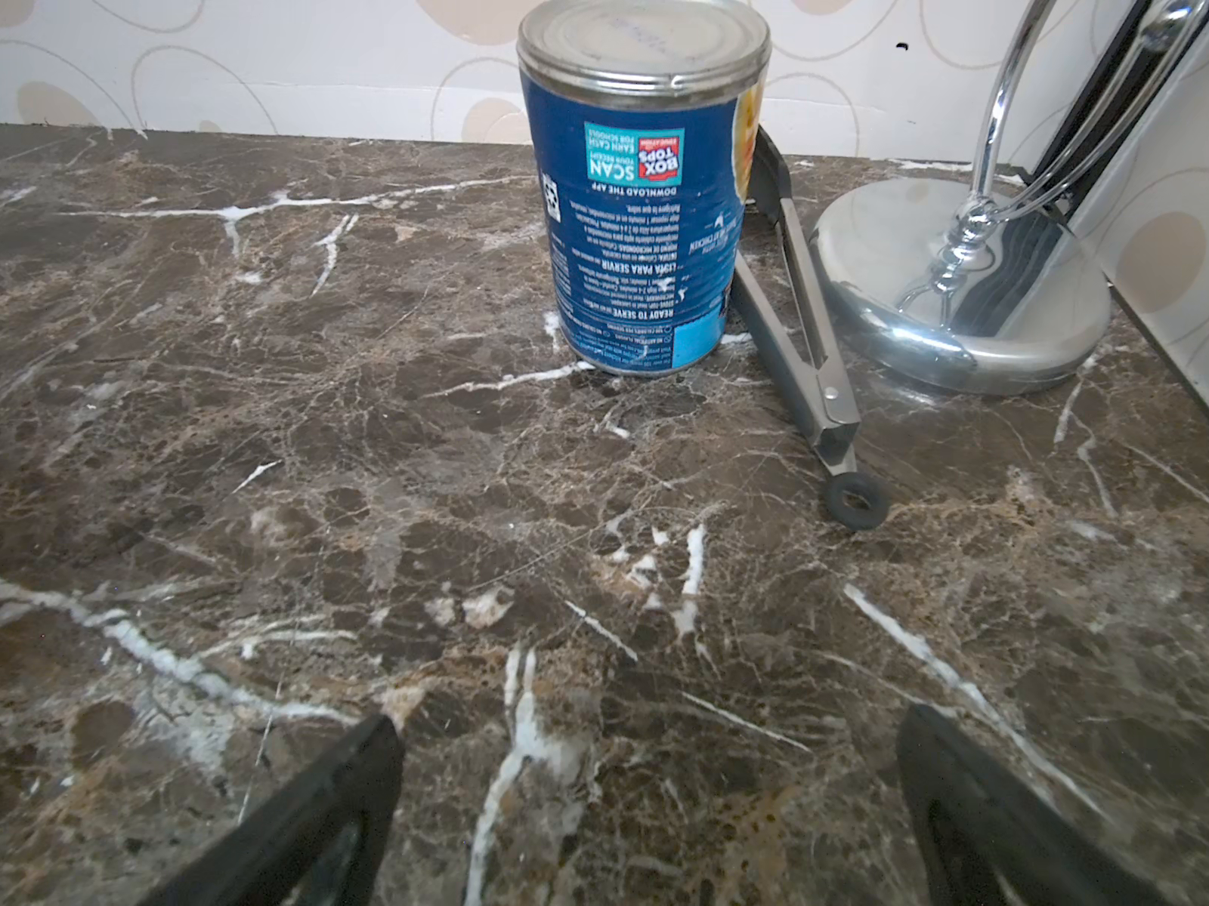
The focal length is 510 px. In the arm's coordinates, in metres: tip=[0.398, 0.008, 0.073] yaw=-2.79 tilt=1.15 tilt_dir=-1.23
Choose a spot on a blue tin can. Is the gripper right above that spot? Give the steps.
Blue tin can: at (638, 196)
Going straight down, the gripper lands at: (645, 790)
Gap right in the image ≈ -0.006 m
Gap up in the image ≈ 0.147 m
Image right, in the arm's axes = (cos(yaw), sin(yaw)) = (cos(-2.79), sin(-2.79)) = (-0.939, -0.344)
Image up, in the arm's axes = (-sin(yaw), cos(yaw)) = (0.344, -0.939)
Move = gap right · image right + gap up · image up = -0.006 · (-0.939, -0.344) + 0.147 · (0.344, -0.939) = (0.056, -0.136) m
Goal = tip + move = (0.398, 0.008) + (0.056, -0.136) = (0.454, -0.128) m
Length of the move = √(0.056² + (-0.136)²) = 0.147 m
Lined up (within 0.02 m)? 0.147 ≥ 0.02, so no
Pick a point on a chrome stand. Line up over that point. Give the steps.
Chrome stand: at (1024, 313)
Going straight down, the gripper lands at: (645, 790)
Gap right in the image ≈ 0.175 m
Gap up in the image ≈ 0.177 m
Image right, in the arm's axes = (cos(yaw), sin(yaw)) = (cos(-2.79), sin(-2.79)) = (-0.939, -0.344)
Image up, in the arm's axes = (-sin(yaw), cos(yaw)) = (0.344, -0.939)
Move = gap right · image right + gap up · image up = 0.175 · (-0.939, -0.344) + 0.177 · (0.344, -0.939) = (-0.103, -0.226) m
Goal = tip + move = (0.398, 0.008) + (-0.103, -0.226) = (0.295, -0.218) m
Length of the move = √((-0.103)² + (-0.226)²) = 0.248 m
Already lined up (within 0.02 m)? 0.248 ≥ 0.02, so no
